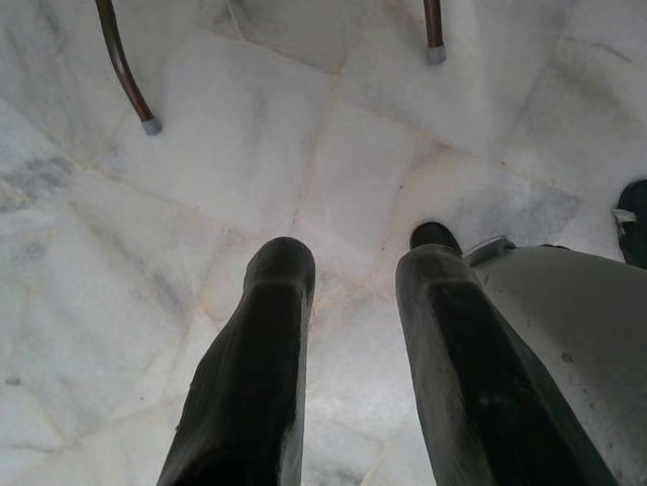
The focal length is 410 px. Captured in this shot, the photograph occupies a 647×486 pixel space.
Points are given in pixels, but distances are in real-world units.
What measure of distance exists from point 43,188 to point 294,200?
0.442 meters

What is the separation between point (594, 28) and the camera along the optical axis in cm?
57.3

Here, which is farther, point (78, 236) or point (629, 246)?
point (78, 236)

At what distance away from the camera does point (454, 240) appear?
1.971 ft

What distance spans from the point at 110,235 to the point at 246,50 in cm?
37.7

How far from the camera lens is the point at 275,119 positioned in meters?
0.636

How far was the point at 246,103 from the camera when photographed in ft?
2.104

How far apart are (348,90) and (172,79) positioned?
28.6cm

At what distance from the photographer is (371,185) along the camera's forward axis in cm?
61.7

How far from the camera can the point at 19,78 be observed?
2.298 feet

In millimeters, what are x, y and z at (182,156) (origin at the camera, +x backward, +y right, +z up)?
(-658, -229, 140)

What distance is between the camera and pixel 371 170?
615mm

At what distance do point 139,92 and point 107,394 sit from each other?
51.0 centimetres

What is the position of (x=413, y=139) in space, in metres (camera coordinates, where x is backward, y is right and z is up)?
(-0.604, 0.133, 0.154)

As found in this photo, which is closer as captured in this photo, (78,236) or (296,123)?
(296,123)

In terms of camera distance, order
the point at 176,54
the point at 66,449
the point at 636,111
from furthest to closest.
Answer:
the point at 66,449 → the point at 176,54 → the point at 636,111

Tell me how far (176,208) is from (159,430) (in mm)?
384

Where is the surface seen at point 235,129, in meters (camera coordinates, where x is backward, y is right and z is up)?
(-0.645, -0.141, 0.181)

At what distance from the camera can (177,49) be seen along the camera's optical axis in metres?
0.654

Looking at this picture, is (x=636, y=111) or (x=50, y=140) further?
(x=50, y=140)

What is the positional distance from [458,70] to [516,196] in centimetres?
20.3

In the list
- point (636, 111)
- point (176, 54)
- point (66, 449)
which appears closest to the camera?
point (636, 111)

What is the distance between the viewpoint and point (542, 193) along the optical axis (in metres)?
0.586
